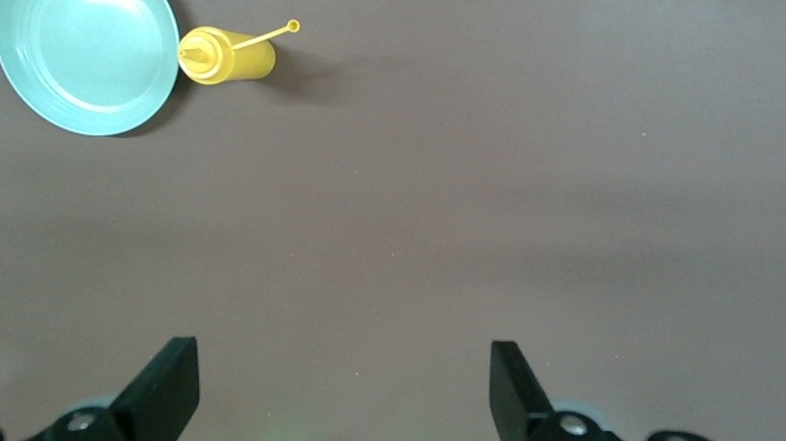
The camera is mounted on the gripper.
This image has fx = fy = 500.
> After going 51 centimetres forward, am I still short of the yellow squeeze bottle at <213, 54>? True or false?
False.
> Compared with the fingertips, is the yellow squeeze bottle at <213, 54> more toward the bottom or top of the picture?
Top.
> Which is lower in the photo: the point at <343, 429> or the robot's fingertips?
The point at <343, 429>.
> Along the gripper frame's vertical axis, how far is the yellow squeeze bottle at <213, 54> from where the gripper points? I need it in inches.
4.9 inches up.
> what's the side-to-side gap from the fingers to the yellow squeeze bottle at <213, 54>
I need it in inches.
4.9 inches left.
